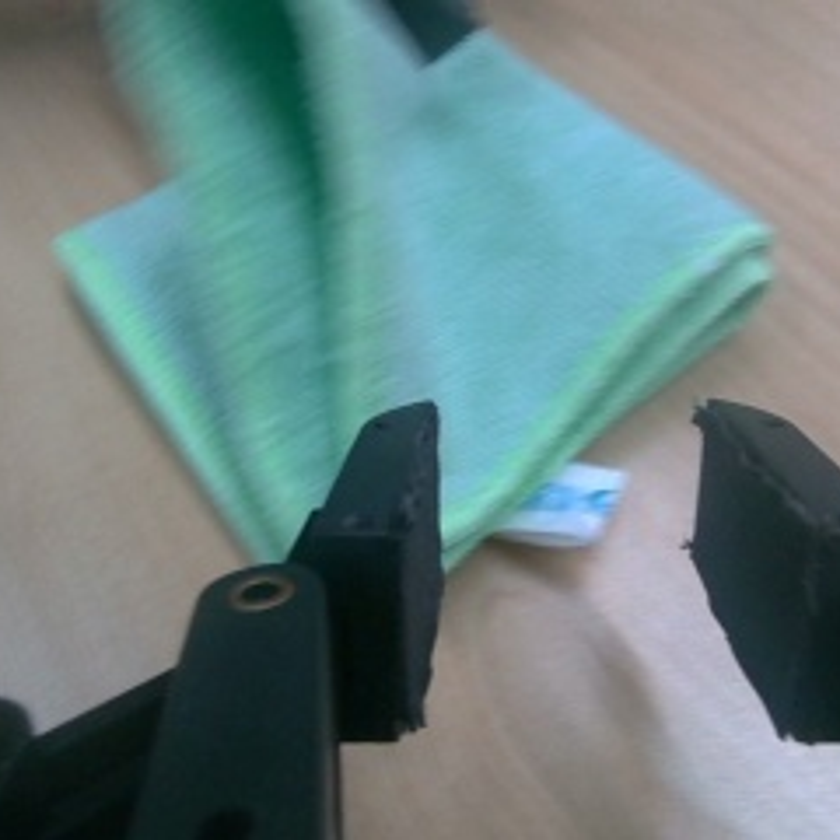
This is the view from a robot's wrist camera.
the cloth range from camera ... 173 millimeters
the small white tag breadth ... 15 millimeters
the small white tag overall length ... 23 millimeters
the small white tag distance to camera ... 151 millimeters
